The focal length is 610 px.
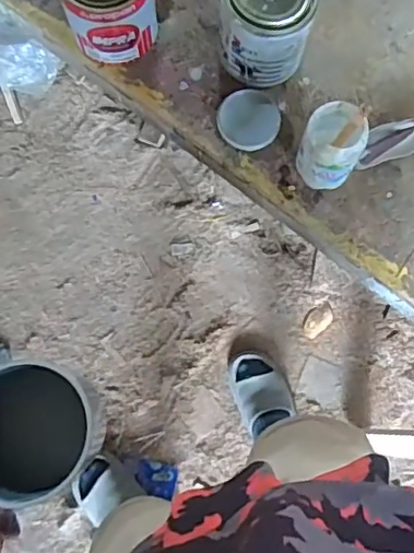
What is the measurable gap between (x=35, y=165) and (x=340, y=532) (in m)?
1.329

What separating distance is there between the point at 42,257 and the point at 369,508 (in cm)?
122.3

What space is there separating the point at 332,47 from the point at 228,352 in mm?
916

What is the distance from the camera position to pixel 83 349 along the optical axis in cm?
154.4

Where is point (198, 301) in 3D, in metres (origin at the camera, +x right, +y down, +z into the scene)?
(-0.021, 0.060, 1.564)

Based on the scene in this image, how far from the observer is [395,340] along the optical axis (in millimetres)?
1472

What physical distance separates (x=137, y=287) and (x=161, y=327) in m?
0.116

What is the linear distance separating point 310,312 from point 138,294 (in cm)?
43.6

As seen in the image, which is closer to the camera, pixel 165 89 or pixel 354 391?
pixel 165 89

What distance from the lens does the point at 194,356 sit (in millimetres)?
1548

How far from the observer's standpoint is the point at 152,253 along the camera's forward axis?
157.8cm

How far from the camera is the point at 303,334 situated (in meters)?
1.531

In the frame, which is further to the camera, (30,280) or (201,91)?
(30,280)

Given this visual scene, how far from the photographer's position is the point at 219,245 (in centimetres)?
155.6

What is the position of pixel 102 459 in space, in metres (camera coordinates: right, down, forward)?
(-0.236, 0.410, 1.458)

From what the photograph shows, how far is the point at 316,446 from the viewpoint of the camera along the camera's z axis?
78.7 cm

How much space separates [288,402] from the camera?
58.78 inches

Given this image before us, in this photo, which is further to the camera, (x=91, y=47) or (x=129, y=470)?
(x=129, y=470)

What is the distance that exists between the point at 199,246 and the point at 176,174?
195 millimetres

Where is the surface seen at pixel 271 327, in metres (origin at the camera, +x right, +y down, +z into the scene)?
(0.161, 0.124, 1.539)

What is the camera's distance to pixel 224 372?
5.036ft
